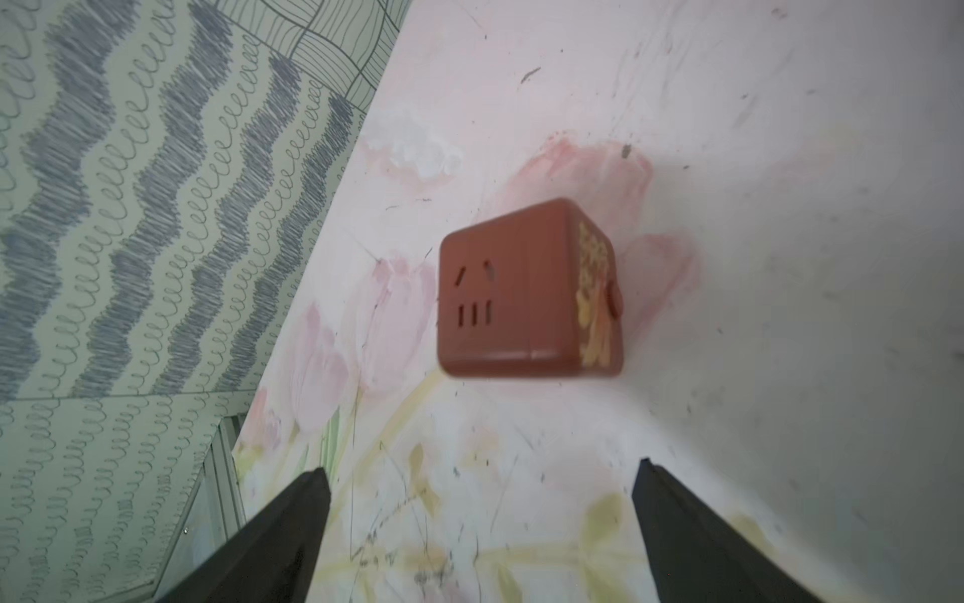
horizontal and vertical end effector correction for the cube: right by 0.01 m and up by 0.04 m
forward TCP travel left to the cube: 0.04 m
